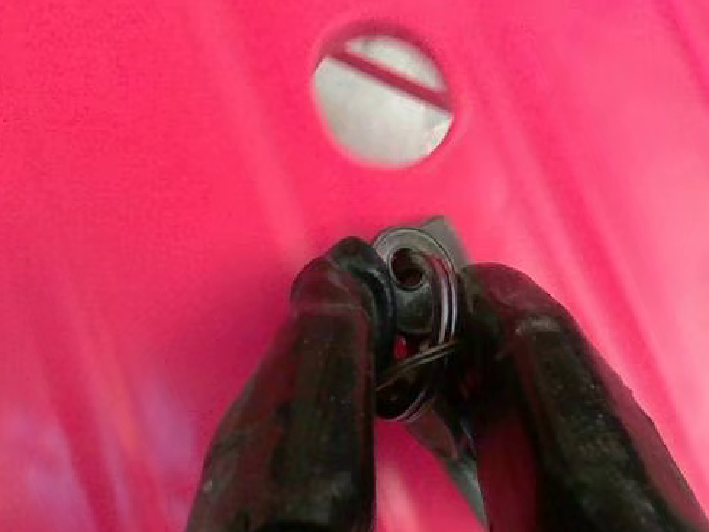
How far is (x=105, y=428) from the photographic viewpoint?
10.9 cm

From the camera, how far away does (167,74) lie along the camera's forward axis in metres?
0.12

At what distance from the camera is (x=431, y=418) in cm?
9.6

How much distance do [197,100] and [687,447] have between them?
118 mm

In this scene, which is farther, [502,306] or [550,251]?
[550,251]

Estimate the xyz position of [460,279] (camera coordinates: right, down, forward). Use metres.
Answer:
(0.017, 0.002, 0.091)

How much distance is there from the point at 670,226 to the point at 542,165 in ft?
0.10

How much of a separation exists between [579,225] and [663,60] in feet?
0.14

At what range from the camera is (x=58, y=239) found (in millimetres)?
113

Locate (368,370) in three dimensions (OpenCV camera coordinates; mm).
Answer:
(2, 12, 68)

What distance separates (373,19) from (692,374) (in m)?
0.10

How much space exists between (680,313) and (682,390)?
0.01m

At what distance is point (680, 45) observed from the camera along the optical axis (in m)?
0.12

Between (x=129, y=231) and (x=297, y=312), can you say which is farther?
(x=129, y=231)

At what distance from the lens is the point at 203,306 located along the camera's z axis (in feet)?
0.36

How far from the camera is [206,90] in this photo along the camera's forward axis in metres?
0.12

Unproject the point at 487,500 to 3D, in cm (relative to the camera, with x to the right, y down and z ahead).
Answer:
(1.7, 3.1, 7.6)

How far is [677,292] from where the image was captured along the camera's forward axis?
0.12 metres

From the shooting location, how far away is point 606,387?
62mm

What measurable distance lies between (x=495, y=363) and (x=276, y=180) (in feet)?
0.20
